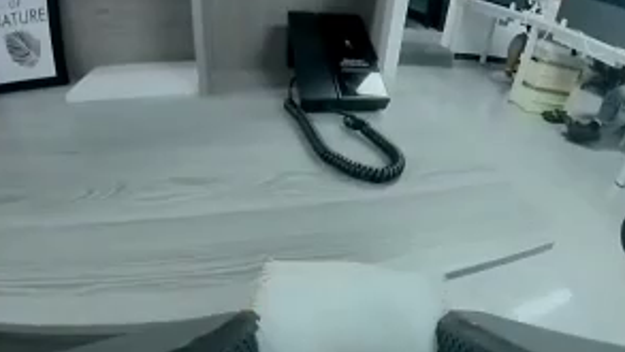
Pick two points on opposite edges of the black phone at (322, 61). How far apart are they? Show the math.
Actual size: about 12.3 cm
Endpoints: (289, 61), (376, 61)
Apparent size = 376 - 289 = 87 px
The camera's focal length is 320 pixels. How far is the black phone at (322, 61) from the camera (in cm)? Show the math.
Distance from the camera = focal length * actual size / apparent size = 320 * 12.3 / 87 = 45.2 cm
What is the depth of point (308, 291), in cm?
8.9
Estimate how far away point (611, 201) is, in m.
1.519
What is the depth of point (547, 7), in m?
2.182
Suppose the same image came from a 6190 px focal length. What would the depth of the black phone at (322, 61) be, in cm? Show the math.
Distance from the camera = focal length * actual size / apparent size = 6190 * 12.3 / 87 = 875.1 cm
